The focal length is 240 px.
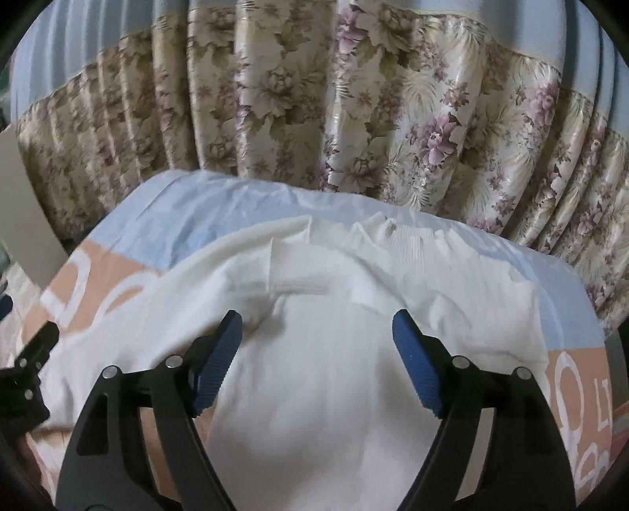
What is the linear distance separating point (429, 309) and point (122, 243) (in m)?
0.43

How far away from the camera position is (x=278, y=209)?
367mm

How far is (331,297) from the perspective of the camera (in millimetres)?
258

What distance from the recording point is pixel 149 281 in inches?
9.84

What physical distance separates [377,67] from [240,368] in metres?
0.58

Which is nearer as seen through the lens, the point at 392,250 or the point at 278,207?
the point at 392,250

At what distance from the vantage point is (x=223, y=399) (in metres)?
0.17

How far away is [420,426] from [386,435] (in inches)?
1.33

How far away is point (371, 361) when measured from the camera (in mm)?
207

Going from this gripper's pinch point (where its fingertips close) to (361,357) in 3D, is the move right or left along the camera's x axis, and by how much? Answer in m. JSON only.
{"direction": "right", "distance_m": 0.043}

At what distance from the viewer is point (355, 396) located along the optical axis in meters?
0.18

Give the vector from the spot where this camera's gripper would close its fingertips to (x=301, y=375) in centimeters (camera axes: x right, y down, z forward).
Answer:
(-1.3, 7.3, 6.6)

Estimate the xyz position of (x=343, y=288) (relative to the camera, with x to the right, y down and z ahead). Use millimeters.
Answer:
(32, 41, 267)

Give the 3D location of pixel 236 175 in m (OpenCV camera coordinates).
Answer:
(-0.243, -0.234, 0.696)

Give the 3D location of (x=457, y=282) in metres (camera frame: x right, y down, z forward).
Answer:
(0.189, 0.042, 0.281)

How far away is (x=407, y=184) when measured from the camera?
0.54 m

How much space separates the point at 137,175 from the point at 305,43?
2.518ft

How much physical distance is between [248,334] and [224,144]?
58.7cm

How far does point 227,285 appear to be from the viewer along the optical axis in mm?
234

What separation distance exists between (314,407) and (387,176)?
0.59m

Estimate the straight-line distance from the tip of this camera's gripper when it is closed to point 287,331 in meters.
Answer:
0.11

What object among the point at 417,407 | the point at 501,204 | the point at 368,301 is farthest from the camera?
the point at 501,204

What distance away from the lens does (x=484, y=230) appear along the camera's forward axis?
51.2 cm

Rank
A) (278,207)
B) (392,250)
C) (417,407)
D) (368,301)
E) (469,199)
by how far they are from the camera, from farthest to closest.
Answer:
(469,199), (278,207), (392,250), (368,301), (417,407)

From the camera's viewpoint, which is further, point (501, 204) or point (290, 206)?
point (501, 204)

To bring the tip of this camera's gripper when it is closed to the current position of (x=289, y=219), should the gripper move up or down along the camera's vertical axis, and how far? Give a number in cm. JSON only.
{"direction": "up", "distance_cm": 7.9}
